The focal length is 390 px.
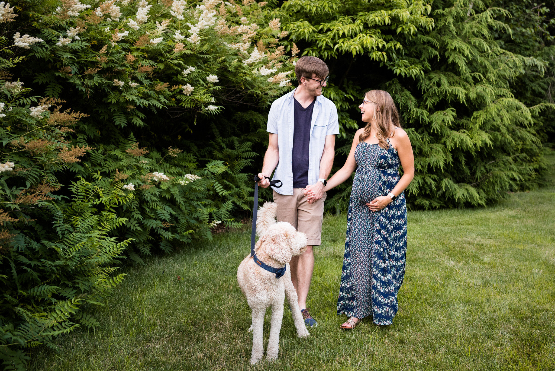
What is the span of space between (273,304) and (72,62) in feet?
10.7

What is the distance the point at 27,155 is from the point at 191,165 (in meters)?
2.73

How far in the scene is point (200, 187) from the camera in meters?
5.68

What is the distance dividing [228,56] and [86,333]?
401 centimetres

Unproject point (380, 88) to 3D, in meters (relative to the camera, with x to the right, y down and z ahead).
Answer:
(2.42, -2.29, 9.06)

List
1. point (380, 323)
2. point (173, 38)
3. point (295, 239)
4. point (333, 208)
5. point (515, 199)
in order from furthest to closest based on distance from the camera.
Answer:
point (515, 199), point (333, 208), point (173, 38), point (380, 323), point (295, 239)

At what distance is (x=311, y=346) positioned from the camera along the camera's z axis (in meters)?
3.22

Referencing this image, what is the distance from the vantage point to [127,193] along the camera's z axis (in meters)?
4.52

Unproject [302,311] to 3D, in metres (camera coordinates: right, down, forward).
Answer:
(0.24, 1.21, 3.70)

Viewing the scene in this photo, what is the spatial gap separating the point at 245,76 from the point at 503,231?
5.68 meters

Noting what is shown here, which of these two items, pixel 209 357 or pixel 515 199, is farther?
pixel 515 199

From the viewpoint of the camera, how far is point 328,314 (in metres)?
3.80

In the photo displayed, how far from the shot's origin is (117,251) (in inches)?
142

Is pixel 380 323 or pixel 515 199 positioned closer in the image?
pixel 380 323

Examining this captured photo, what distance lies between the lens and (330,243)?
636cm

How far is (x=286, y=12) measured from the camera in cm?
777

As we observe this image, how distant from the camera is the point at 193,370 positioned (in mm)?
2871

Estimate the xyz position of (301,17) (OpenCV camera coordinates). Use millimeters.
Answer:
(485, -3387, 7801)

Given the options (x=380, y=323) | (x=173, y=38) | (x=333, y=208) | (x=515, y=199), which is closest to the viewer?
(x=380, y=323)

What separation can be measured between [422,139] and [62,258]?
7937 millimetres

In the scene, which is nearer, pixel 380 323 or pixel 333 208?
pixel 380 323

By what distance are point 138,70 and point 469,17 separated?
8.64 m

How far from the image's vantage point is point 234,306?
397 centimetres
